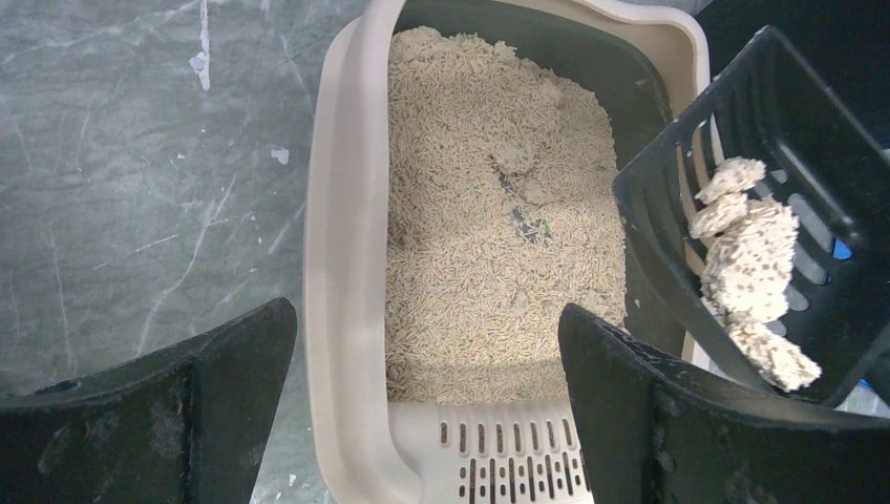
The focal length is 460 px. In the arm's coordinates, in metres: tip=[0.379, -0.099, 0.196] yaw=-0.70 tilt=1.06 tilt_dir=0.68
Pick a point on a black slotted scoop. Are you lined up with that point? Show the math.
Black slotted scoop: pixel (767, 116)
Spot straight below the gripper: (376, 312)
Error right in the picture: about 0.134 m
Error up in the picture: about 0.078 m
Picture right, in the arm's axes = (cos(yaw), sin(yaw)) = (cos(-0.70), sin(-0.70)) = (0.765, -0.644)
Picture up, in the arm's axes = (-sin(yaw), cos(yaw)) = (0.644, 0.765)
Move = error right * picture right + error up * picture up = 0.134 * (0.765, -0.644) + 0.078 * (0.644, 0.765) = (0.153, -0.027) m
Target = tip + move = (0.379, -0.099) + (0.153, -0.027) = (0.532, -0.126) m
Distance to move = sqrt(0.153^2 + (-0.027)^2) = 0.155 m
Lined up (within 0.02 m)? 0.155 >= 0.02, so no
